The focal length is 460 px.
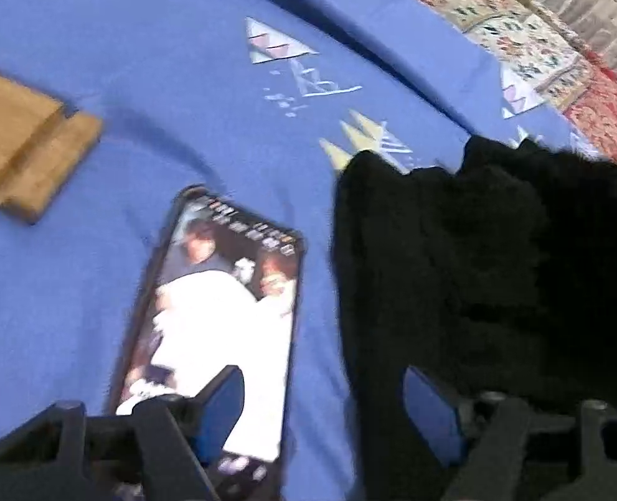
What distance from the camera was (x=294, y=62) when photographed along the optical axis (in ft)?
1.350

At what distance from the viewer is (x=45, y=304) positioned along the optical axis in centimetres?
17.7

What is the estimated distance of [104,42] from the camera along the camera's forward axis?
0.977 ft

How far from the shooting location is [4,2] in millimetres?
274

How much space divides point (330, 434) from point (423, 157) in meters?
0.288

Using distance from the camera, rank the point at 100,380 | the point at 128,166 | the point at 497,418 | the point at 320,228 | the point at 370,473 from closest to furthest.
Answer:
1. the point at 497,418
2. the point at 100,380
3. the point at 370,473
4. the point at 128,166
5. the point at 320,228

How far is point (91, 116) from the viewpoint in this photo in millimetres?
244

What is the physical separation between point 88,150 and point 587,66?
92.3cm

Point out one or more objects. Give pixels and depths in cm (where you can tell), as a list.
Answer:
- black pants (475,287)
- blue sheet (71,306): 18.2 cm
- phone (220,325): 20.1 cm

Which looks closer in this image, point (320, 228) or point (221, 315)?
point (221, 315)

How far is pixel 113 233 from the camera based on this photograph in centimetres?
21.5

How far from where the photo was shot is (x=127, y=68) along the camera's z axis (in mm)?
290

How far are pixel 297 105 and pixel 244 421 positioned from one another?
257 mm

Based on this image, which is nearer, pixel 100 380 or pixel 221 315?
pixel 100 380

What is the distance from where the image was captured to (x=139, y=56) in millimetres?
305

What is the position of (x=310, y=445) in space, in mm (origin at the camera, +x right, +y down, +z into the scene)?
(0, 88, 196)

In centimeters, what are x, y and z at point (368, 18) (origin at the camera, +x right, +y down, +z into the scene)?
(6.9, -28.1, 50.8)

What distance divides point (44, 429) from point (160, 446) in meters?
0.027
